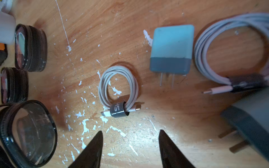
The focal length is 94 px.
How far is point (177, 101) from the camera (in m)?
0.121
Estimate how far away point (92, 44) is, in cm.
17.8
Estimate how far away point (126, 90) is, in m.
0.150
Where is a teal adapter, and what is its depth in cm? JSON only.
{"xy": [171, 48], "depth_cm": 10.0}
